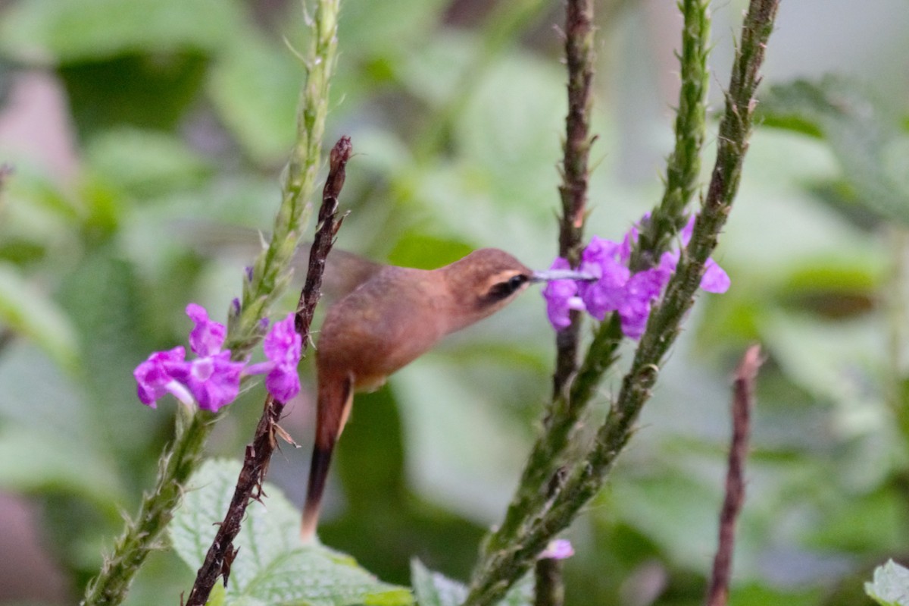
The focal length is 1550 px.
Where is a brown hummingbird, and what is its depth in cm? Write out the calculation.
Pixel: (398, 333)
Edges: (300, 529), (496, 249)
Size in pixels = sqrt((496 - 300)^2 + (529 - 249)^2) = 342 px
Actual size: about 6.8 cm
Depth = focal length * actual size / size in pixels = 1550 * 6.8 / 342 = 30.8 cm
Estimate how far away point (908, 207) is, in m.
0.457
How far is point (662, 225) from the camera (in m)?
0.296
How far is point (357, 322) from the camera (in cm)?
30.7
